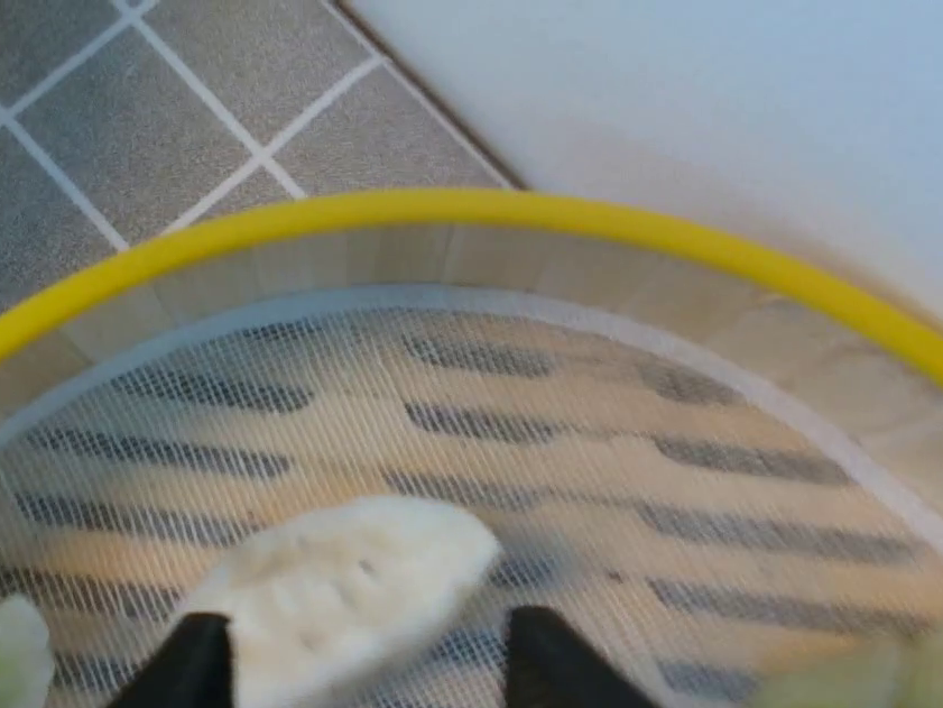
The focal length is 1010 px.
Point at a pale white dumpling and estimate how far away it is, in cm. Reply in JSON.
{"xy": [342, 587], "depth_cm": 18.3}
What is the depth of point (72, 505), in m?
0.20
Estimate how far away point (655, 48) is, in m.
0.19
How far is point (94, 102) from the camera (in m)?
0.23
